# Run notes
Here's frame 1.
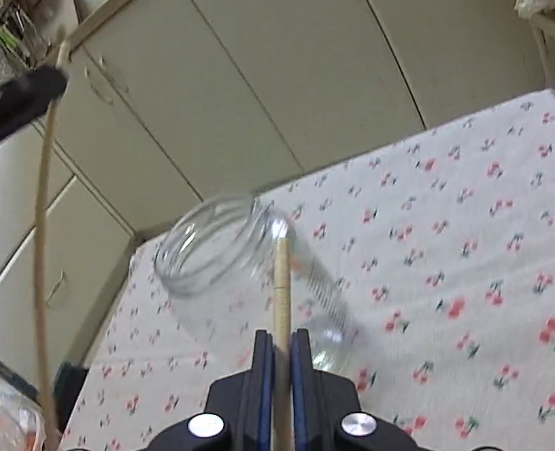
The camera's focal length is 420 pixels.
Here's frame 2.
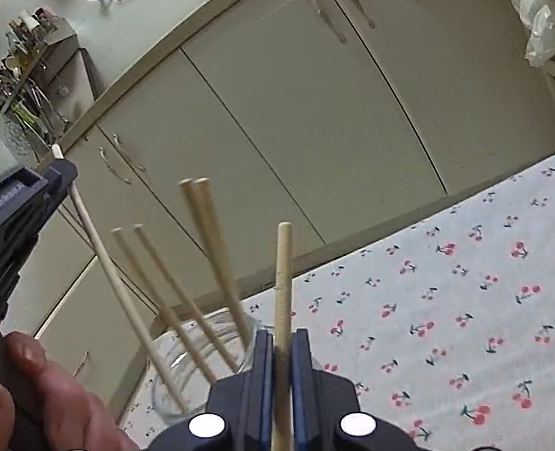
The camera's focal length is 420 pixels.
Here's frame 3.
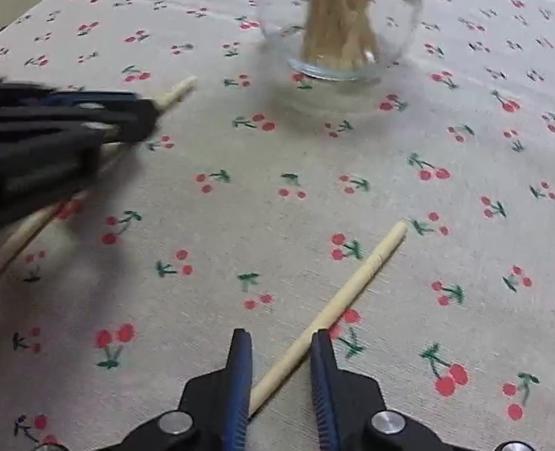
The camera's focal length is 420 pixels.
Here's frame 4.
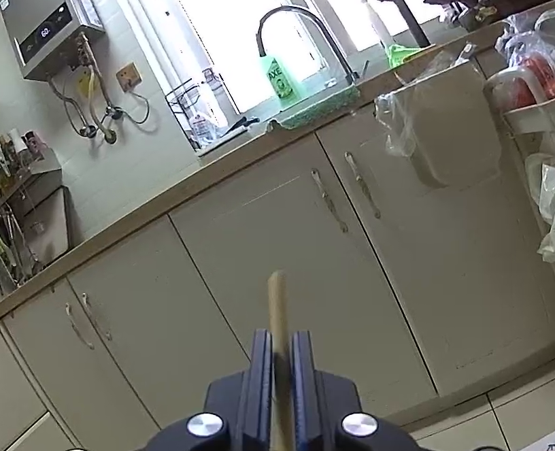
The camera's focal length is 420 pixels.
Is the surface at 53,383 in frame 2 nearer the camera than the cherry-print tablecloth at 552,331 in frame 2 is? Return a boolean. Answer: true
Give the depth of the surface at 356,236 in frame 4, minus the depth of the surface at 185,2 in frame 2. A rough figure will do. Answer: -53 centimetres
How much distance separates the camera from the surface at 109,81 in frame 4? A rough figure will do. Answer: 146 centimetres
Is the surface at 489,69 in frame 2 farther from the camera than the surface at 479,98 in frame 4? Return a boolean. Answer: true
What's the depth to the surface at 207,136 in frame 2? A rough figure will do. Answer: 107 centimetres
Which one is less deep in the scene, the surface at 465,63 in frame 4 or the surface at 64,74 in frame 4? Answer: the surface at 465,63 in frame 4
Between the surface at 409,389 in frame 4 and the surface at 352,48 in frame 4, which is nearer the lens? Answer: the surface at 409,389 in frame 4
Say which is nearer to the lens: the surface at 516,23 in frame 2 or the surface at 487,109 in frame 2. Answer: the surface at 516,23 in frame 2
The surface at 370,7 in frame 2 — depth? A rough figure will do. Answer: 79 centimetres
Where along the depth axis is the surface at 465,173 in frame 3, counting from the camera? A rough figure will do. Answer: 17 centimetres
